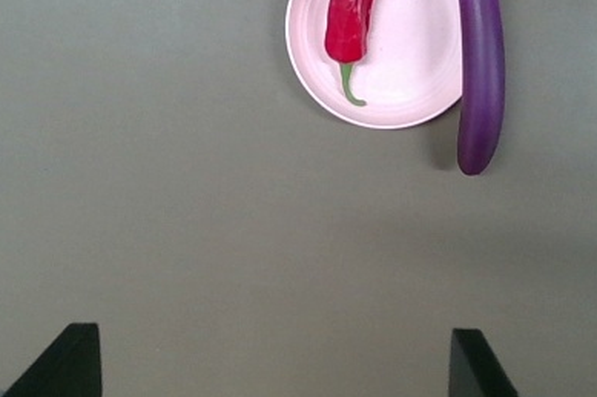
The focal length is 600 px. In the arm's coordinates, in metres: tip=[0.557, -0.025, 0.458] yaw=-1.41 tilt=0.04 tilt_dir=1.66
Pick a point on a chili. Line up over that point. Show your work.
Chili: pixel (353, 0)
Where the gripper would land: (323, 160)
Gap right in the image ≈ 0.033 m
Gap up in the image ≈ 0.158 m
Image right, in the arm's axes = (cos(yaw), sin(yaw)) = (cos(-1.41), sin(-1.41)) = (0.160, -0.987)
Image up, in the arm's axes = (-sin(yaw), cos(yaw)) = (0.987, 0.160)
Move = gap right * image right + gap up * image up = 0.033 * (0.160, -0.987) + 0.158 * (0.987, 0.160) = (0.161, -0.007) m
Target = tip + move = (0.557, -0.025) + (0.161, -0.007) = (0.718, -0.032) m
Length of the move = sqrt(0.161^2 + (-0.007)^2) = 0.161 m
Lined up before the move (within 0.02 m)? 0.161 >= 0.02, so no
